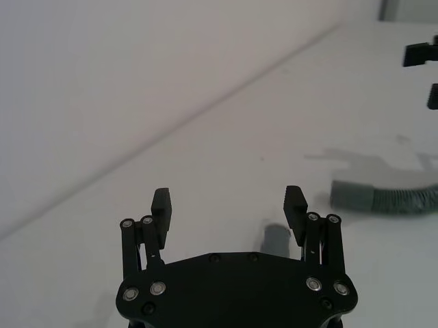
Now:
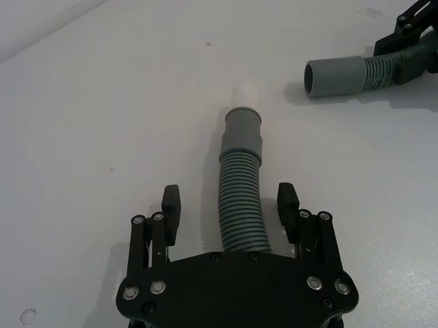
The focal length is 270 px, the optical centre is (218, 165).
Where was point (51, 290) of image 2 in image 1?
out of view
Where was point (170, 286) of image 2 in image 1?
on the gripper
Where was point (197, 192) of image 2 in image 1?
hidden
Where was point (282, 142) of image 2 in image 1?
hidden
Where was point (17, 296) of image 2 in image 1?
out of view
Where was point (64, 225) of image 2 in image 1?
hidden
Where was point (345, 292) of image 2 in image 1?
on the gripper
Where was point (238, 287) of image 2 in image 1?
on the gripper
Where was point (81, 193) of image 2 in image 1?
hidden
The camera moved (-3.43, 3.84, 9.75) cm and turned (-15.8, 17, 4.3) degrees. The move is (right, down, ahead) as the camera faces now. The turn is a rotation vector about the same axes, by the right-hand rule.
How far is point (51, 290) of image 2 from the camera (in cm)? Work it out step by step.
Same point in image 1: out of view, so can't triangulate
Depth by eye ≈ 14.1 cm
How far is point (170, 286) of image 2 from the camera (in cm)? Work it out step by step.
Same point in image 1: it moves with the camera, so can't triangulate
Depth by eye ≈ 9.7 cm
